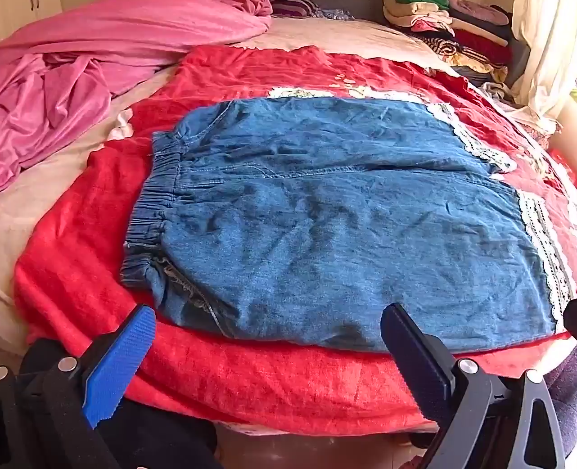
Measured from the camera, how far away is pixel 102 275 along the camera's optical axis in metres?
0.202

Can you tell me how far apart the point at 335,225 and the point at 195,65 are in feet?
1.899

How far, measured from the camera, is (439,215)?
0.248 metres

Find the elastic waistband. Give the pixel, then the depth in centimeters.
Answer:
(159,214), 22.5 centimeters

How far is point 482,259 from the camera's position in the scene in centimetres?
23.2

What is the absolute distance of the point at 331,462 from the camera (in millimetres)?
608

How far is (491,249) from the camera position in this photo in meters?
0.236

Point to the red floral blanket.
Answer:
[222, 376]

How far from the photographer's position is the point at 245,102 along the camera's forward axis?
34.1cm

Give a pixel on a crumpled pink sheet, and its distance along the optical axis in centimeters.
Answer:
(78, 79), 37.9 centimeters

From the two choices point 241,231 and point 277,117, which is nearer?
point 241,231

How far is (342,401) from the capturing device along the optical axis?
0.171 meters

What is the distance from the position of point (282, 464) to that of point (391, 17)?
97.69 inches

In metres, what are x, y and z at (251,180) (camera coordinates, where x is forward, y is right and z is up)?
(0.261, -0.035, 0.052)

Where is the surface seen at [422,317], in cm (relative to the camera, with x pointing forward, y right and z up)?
(19.5, 10.8, -6.5)

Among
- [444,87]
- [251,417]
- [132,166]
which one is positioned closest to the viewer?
[251,417]

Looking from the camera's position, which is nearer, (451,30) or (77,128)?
(77,128)

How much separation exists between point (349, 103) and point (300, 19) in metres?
1.390

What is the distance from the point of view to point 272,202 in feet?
0.802

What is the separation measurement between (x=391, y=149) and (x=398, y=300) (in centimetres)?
17.8
